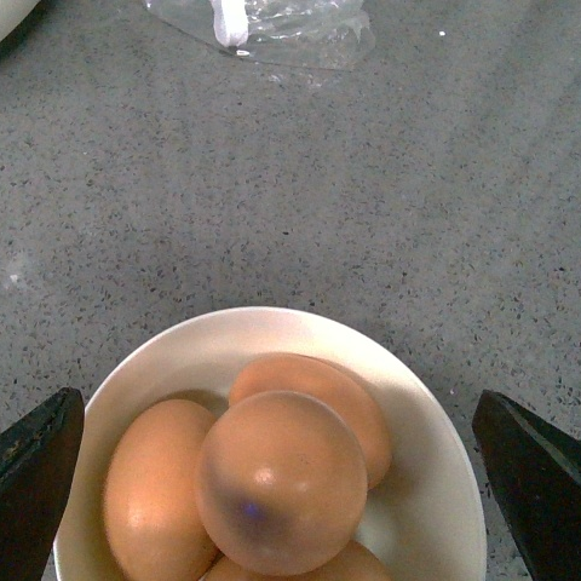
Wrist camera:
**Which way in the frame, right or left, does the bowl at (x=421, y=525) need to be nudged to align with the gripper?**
Left.

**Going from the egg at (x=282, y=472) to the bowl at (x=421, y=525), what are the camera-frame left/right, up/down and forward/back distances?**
Right by 4.8 centimeters, then down by 3.3 centimeters, then forward by 4.5 centimeters.

